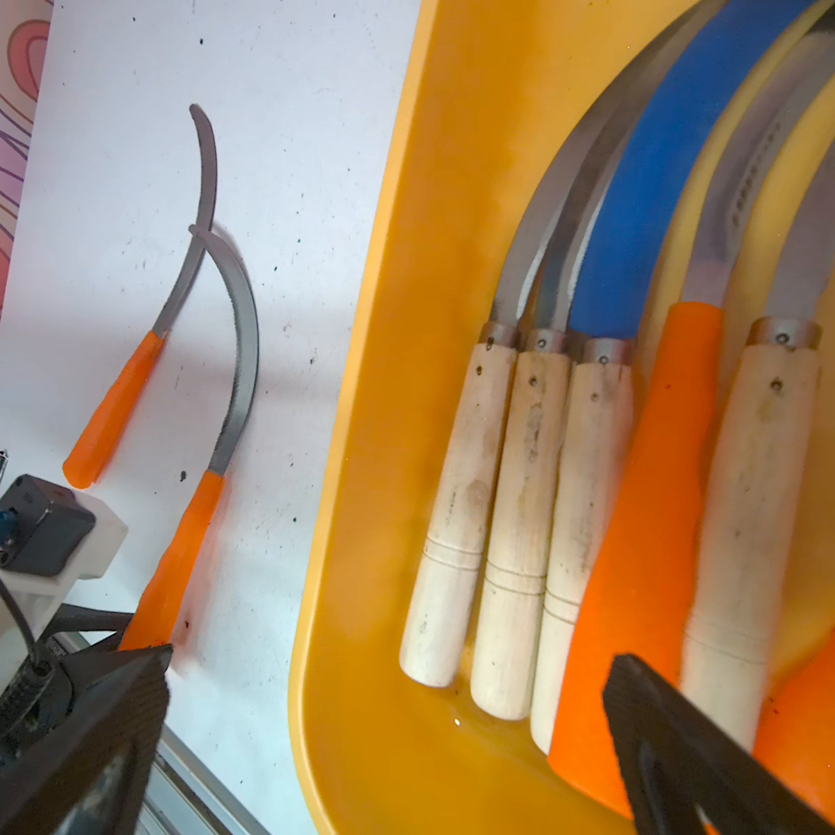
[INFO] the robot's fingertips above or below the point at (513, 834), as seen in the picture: above
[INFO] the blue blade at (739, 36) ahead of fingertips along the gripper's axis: 0.139 meters
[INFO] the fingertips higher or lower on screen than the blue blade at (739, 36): lower
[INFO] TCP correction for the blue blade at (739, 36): right by 0.120 meters / up by 0.126 meters
